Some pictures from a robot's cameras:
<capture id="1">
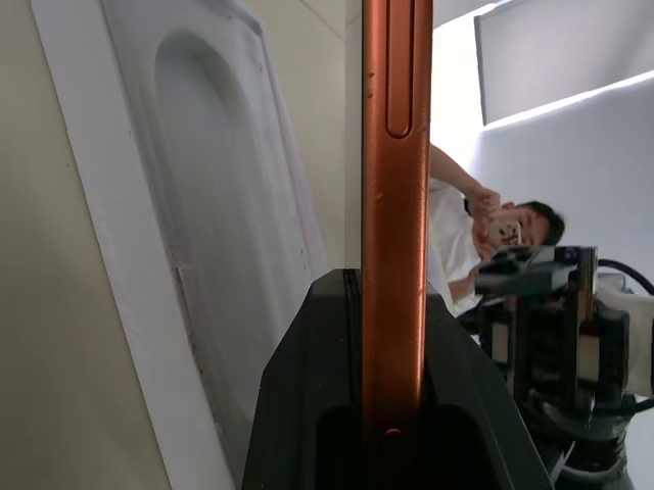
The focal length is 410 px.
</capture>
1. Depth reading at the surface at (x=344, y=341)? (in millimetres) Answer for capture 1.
Approx. 68 mm.
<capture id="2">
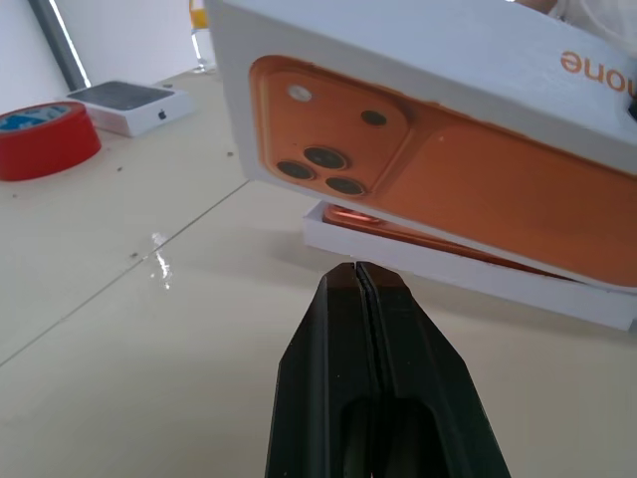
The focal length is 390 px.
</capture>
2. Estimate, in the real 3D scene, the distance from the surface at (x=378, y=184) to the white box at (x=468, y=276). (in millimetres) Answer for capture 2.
Approx. 79 mm.
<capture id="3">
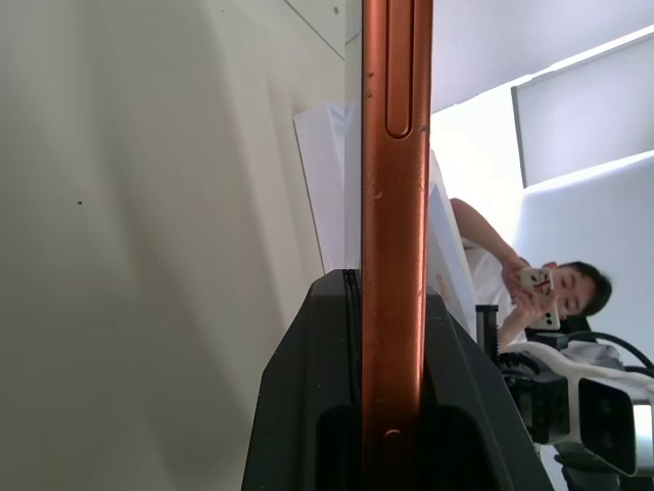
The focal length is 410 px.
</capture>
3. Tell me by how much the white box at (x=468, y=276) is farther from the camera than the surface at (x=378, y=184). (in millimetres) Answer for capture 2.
Approx. 42 mm.
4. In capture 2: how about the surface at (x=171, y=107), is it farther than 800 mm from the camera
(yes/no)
No.
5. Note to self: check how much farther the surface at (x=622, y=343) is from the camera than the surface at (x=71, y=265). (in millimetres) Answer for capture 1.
Approx. 70 mm.
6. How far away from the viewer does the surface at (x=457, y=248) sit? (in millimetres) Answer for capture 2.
Approx. 203 mm.
